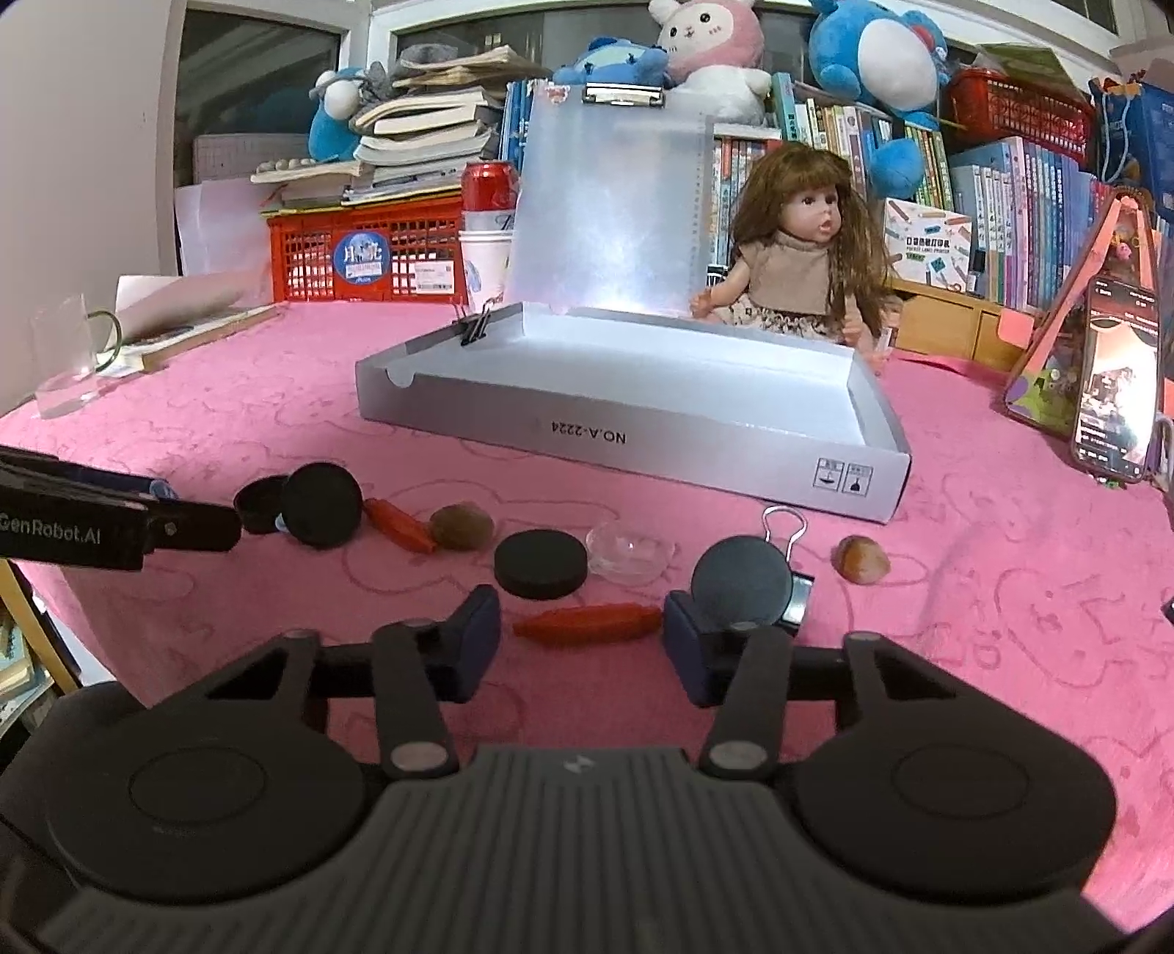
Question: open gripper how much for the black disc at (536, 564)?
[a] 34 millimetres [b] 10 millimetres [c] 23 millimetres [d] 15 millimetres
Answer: [a] 34 millimetres

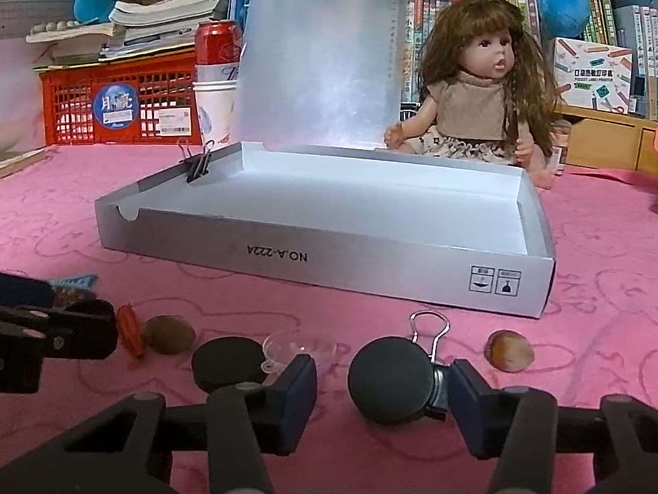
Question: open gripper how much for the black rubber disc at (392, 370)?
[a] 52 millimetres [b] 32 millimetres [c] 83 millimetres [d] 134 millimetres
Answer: [b] 32 millimetres

